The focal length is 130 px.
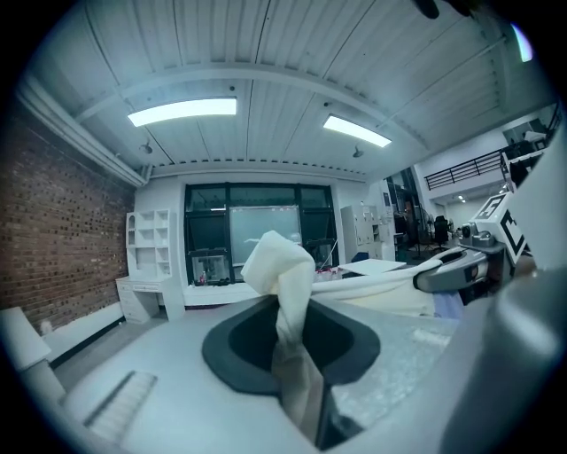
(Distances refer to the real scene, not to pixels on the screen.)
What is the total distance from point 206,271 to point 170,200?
5.338ft

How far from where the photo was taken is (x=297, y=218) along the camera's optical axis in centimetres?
317.6

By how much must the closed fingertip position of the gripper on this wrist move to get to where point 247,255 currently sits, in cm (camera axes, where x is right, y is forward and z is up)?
(-81.1, 263.7, -51.7)

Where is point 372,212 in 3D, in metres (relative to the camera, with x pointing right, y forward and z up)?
(2.108, 2.878, 0.405)

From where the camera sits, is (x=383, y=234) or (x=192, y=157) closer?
(x=192, y=157)

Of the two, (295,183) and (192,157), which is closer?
(192,157)

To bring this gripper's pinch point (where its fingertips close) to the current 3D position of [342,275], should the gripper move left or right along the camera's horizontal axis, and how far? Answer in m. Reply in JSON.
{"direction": "right", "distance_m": 1.096}

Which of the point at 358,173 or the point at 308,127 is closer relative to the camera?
the point at 308,127

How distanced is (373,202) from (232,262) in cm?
412.0

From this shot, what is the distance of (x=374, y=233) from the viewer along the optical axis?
113.56 inches

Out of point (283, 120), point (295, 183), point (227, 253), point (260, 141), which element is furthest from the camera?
point (295, 183)

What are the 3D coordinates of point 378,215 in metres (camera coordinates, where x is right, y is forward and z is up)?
(2.384, 2.991, 0.337)

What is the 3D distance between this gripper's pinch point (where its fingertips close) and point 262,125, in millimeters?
2213

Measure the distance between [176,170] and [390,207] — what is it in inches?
234.01

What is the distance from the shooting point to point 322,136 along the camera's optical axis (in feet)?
6.371

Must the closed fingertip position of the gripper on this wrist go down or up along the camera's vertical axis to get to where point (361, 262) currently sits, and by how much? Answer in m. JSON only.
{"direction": "down", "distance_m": 0.468}

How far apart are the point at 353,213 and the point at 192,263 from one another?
3643 mm

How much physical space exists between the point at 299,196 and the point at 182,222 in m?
2.690

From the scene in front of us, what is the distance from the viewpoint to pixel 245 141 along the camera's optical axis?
1936 mm

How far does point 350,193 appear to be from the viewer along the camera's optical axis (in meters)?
3.297

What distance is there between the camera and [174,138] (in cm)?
146.3

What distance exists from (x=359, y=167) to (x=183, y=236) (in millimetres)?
4408

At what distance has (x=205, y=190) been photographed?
266.3cm

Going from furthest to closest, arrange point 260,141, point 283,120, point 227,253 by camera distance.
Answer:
1. point 227,253
2. point 260,141
3. point 283,120

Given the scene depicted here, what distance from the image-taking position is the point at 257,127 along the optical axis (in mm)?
1660

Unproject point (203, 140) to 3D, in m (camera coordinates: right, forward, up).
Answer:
(-1.314, 1.705, 1.422)

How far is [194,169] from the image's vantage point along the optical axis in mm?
2206
